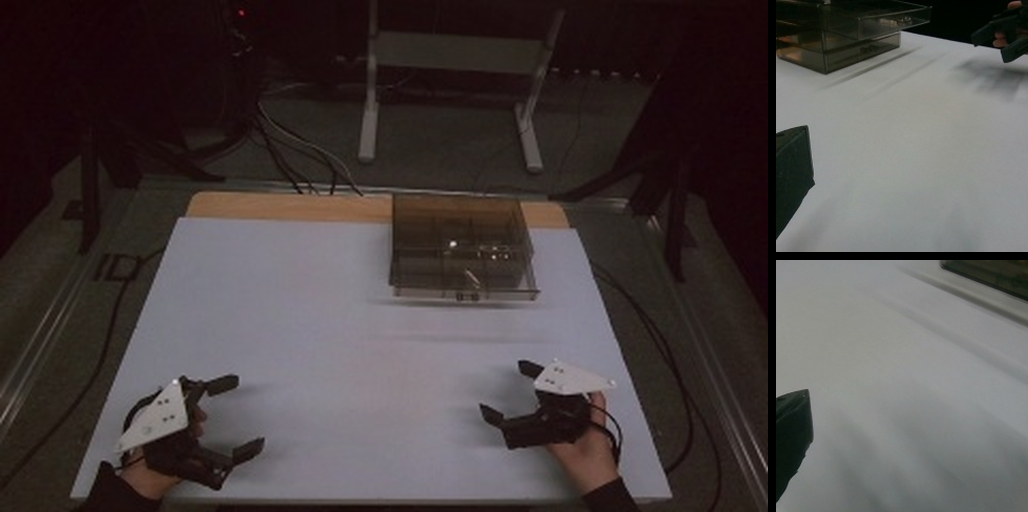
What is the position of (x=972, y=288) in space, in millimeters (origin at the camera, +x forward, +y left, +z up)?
(269, -83, 114)

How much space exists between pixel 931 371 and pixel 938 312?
0.087 metres

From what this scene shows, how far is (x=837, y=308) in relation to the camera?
246 millimetres

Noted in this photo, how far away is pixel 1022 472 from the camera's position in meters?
0.133

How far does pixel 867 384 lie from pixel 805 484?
0.263ft

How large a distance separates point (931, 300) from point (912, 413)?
0.151m

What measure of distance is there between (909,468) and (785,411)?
0.286 ft

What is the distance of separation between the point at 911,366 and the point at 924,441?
67mm

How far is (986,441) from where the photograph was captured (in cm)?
14.6

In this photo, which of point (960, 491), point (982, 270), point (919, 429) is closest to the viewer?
point (960, 491)

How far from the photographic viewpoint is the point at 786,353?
20.1 cm

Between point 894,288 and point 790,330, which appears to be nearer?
point 790,330

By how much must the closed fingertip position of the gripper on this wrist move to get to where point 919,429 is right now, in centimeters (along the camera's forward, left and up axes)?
(4.0, -0.4, -2.3)

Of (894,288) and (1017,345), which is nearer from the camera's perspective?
(1017,345)

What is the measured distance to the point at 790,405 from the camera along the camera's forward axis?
0.245 feet

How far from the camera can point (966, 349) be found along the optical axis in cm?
20.2

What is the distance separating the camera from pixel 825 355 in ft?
0.656

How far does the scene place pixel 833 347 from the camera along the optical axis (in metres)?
0.206

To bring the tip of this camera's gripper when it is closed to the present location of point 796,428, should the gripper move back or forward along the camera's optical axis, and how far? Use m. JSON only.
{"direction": "back", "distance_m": 0.037}

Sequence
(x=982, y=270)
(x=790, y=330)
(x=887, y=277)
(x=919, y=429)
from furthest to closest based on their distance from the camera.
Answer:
(x=887, y=277), (x=982, y=270), (x=790, y=330), (x=919, y=429)

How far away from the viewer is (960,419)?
0.157 meters

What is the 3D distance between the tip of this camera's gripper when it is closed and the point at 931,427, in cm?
4.8

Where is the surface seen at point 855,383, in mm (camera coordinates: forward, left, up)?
(179, 37, 2)

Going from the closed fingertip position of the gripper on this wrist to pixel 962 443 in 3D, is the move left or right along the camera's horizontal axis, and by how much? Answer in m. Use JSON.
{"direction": "right", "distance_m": 0.031}

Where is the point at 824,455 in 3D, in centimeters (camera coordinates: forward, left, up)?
(14.2, 4.8, -4.4)

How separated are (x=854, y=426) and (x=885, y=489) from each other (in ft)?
0.154

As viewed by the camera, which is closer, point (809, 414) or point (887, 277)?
point (809, 414)
